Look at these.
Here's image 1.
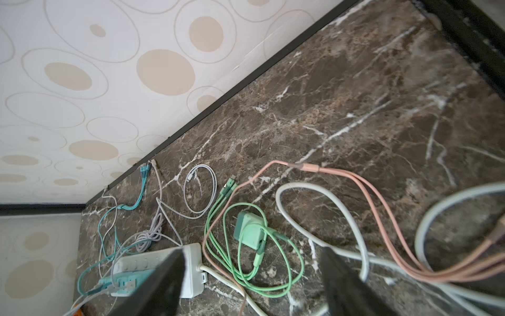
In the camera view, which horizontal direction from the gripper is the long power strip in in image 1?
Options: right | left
left

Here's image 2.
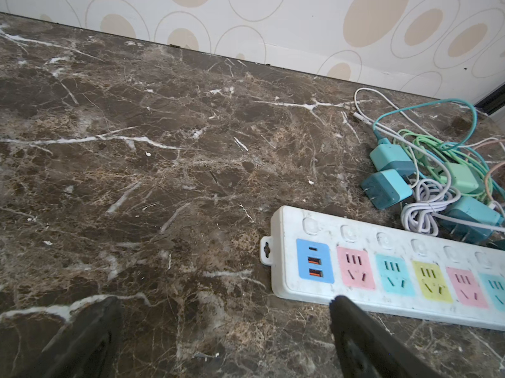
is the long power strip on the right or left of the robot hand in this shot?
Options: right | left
right

